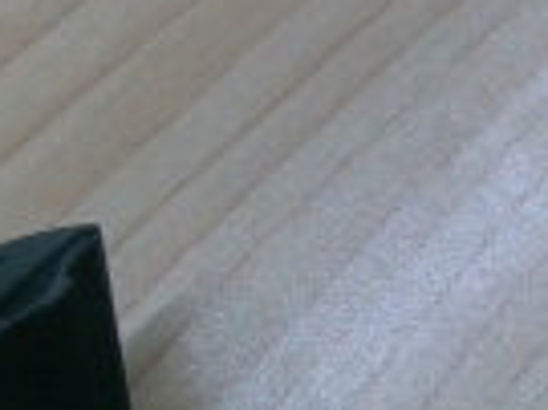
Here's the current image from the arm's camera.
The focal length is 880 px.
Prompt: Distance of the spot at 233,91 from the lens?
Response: Estimated at 119 mm.

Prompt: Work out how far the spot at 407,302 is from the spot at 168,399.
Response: It comes to 29 mm.

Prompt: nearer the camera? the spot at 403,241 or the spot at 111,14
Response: Closer: the spot at 403,241

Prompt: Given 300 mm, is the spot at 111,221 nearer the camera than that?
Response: Yes.

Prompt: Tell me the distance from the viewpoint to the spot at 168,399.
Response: It's 103 mm away.

